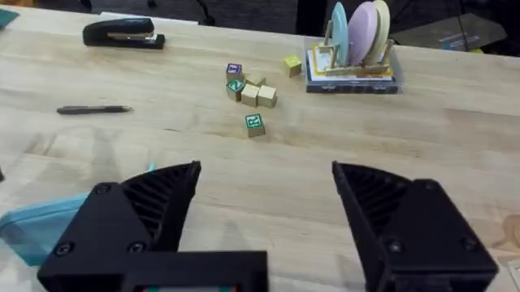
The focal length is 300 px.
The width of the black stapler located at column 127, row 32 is 6.3 cm.
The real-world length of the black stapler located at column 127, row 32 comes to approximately 17.4 cm.
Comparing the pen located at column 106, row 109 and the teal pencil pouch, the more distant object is the pen.
